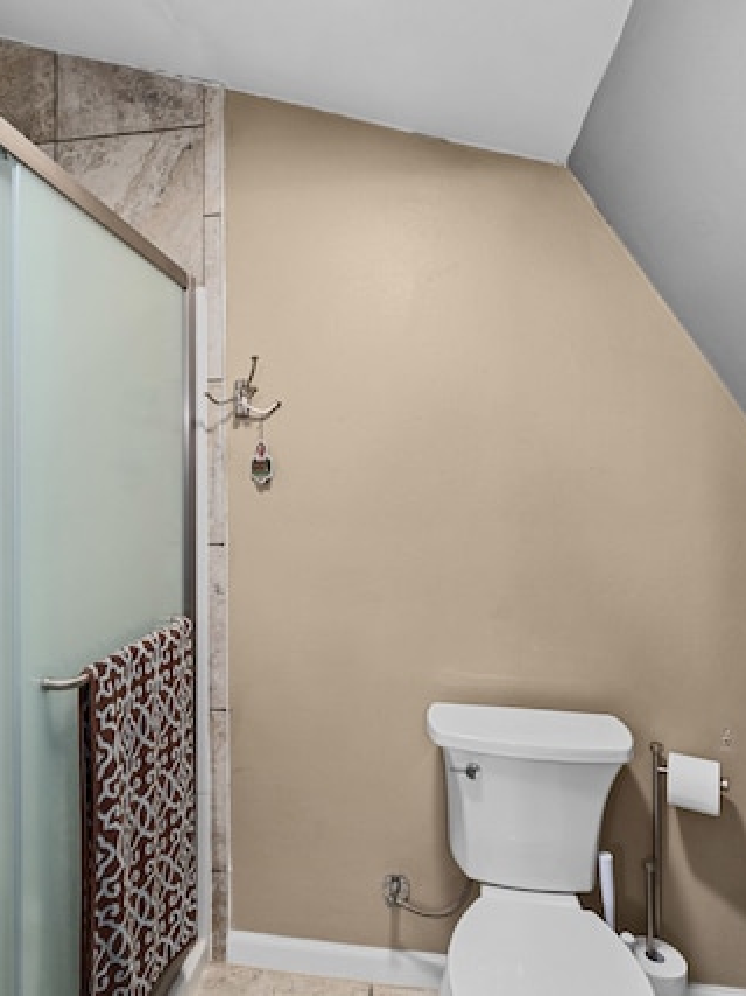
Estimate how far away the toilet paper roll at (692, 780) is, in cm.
144.1
